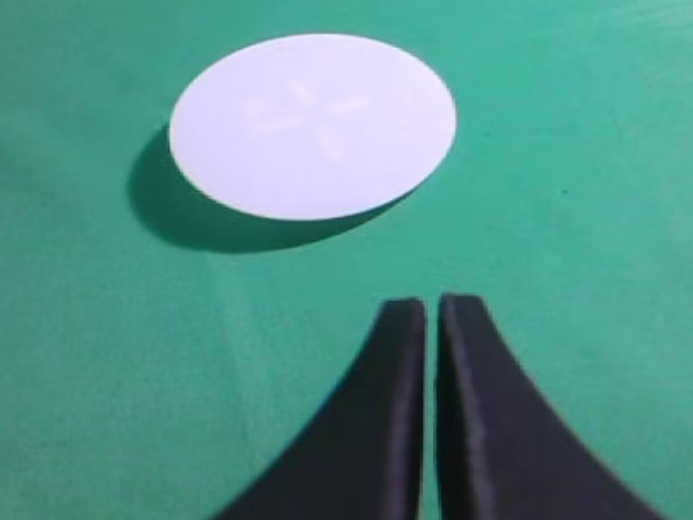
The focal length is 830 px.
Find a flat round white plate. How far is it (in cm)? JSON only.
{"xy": [313, 126], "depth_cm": 34.6}
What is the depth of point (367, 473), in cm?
7.5
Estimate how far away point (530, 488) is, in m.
0.073
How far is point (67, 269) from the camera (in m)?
0.310
